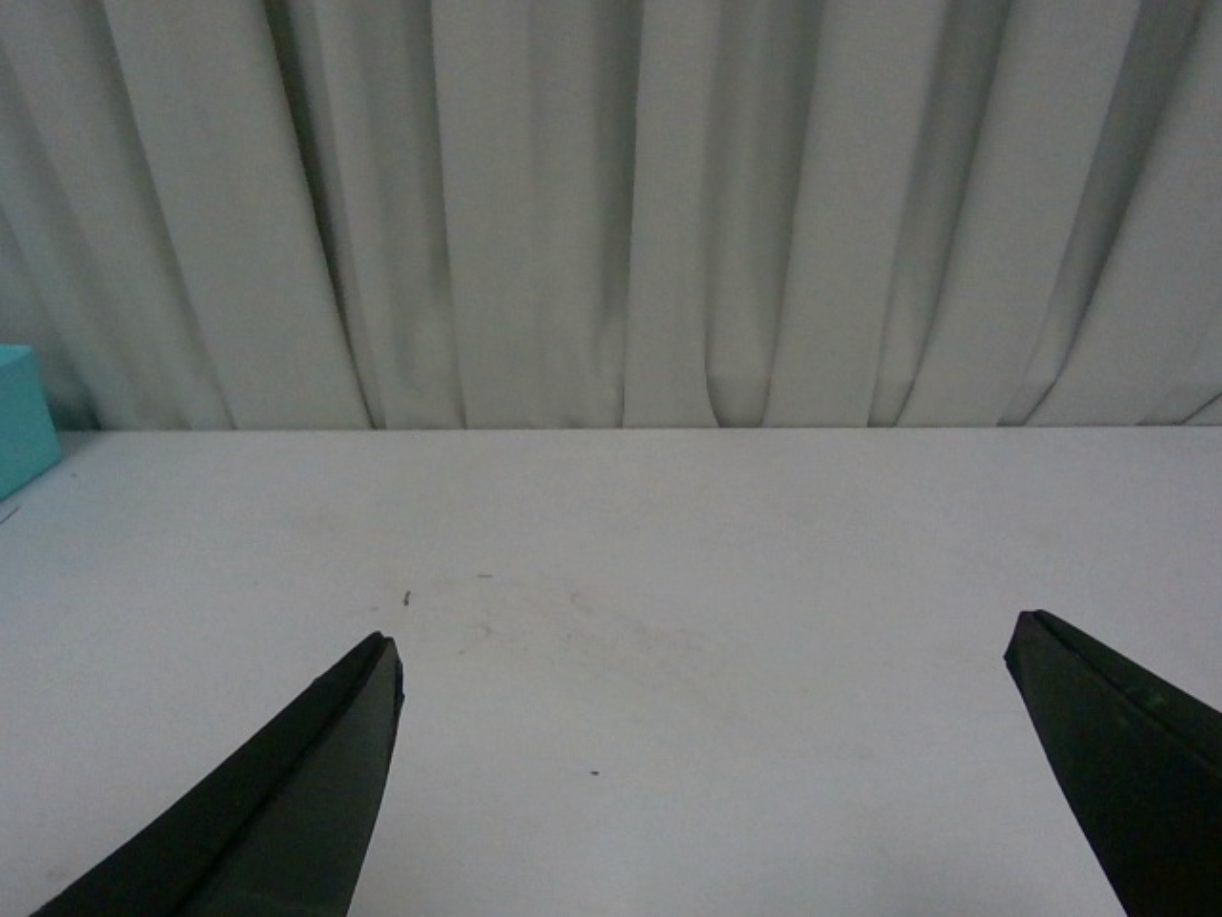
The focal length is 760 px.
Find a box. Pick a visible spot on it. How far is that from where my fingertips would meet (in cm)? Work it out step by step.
Where the fingertips would meet: pixel (671, 638), depth ≈ 10.0 cm
Box: pixel (25, 417), depth ≈ 58.8 cm
Forward = object depth − fingertip depth = 58.8 − 10.0 = 48.8 cm
Right of the fingertips ≈ -46.6 cm
Down from the fingertips ≈ -6.2 cm
Distance = √(forward² + right² + down²) = √(48.8² + (-46.6)² + (-6.2)²) = 67.8 cm
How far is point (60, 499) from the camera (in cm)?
60.4
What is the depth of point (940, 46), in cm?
49.7
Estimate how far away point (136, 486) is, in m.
0.620
